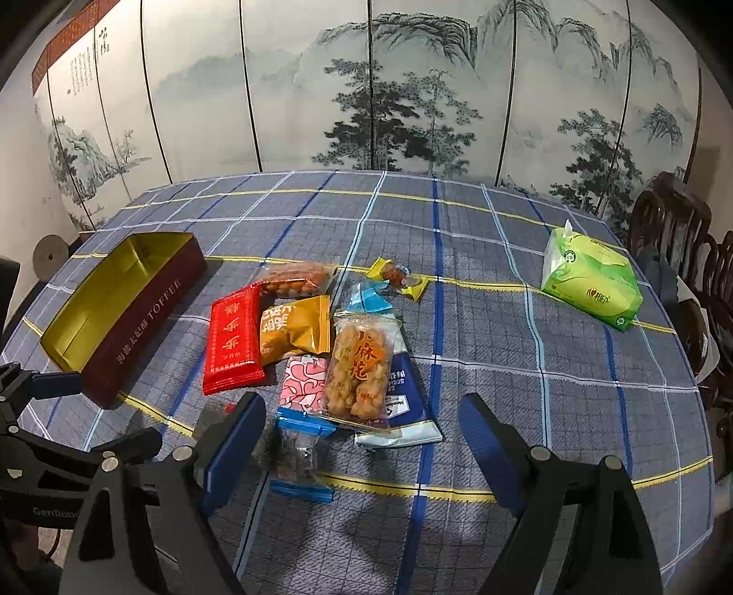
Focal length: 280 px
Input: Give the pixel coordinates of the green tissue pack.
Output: (592,283)
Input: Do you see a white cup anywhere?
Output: no
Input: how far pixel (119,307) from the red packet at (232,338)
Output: around 23.5 centimetres
